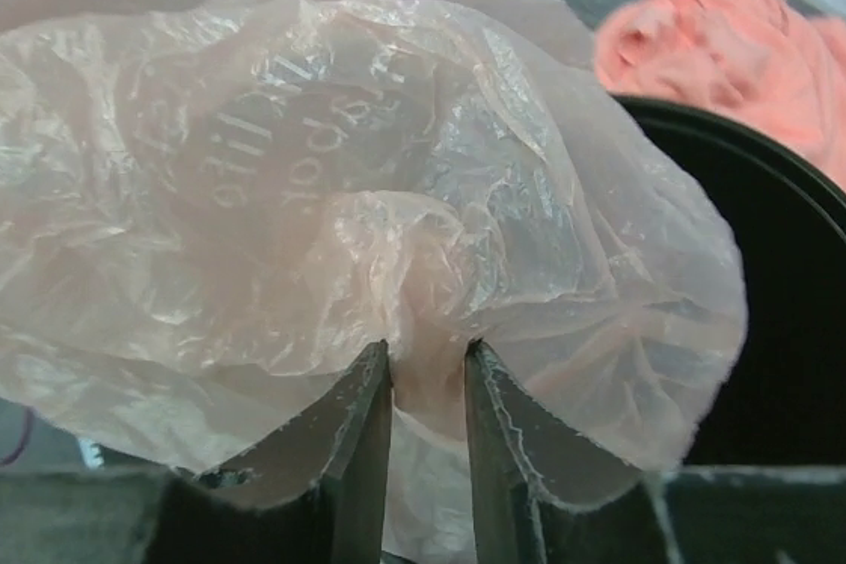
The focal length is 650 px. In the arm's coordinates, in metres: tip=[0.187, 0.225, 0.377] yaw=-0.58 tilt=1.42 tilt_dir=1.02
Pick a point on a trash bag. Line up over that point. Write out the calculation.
Trash bag: pixel (208, 147)
Going straight down, the gripper lands at: (427, 354)
Error right in the picture ≈ -0.047 m
Error up in the picture ≈ 0.040 m
Picture right, in the arm's axes = (cos(yaw), sin(yaw)) = (cos(-0.58), sin(-0.58)) = (0.836, -0.548)
Picture up, in the arm's axes = (-sin(yaw), cos(yaw)) = (0.548, 0.836)
Move = error right * picture right + error up * picture up = -0.047 * (0.836, -0.548) + 0.040 * (0.548, 0.836) = (-0.017, 0.059) m
Goal = tip + move = (0.187, 0.225) + (-0.017, 0.059) = (0.170, 0.284) m
Length of the move = sqrt((-0.017)^2 + 0.059^2) = 0.061 m
Lined up before the move (within 0.02 m)? 0.061 >= 0.02, so no
